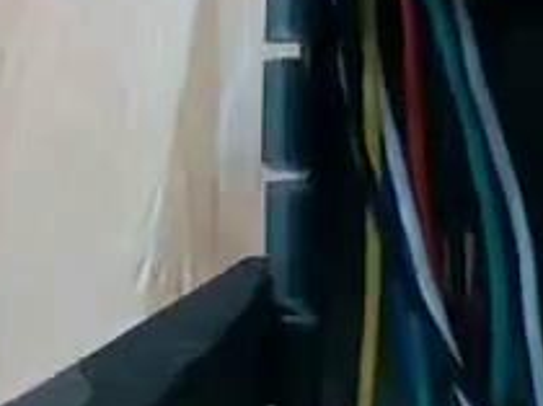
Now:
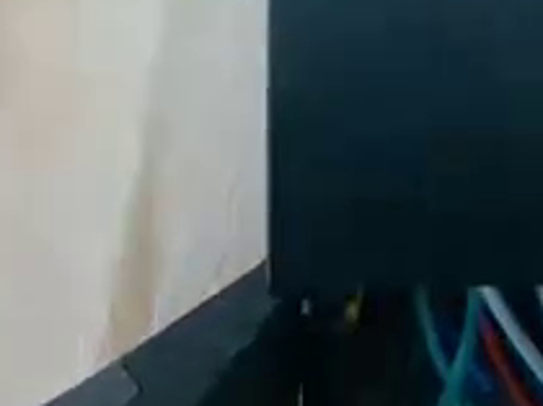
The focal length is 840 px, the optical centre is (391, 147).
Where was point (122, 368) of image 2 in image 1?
on the gripper
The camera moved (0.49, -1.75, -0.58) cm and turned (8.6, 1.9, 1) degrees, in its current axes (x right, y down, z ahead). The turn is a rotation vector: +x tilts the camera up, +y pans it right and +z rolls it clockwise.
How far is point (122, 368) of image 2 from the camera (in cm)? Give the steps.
Same point in image 1: it moves with the camera, so can't triangulate
Estimated depth ≈ 7.2 cm
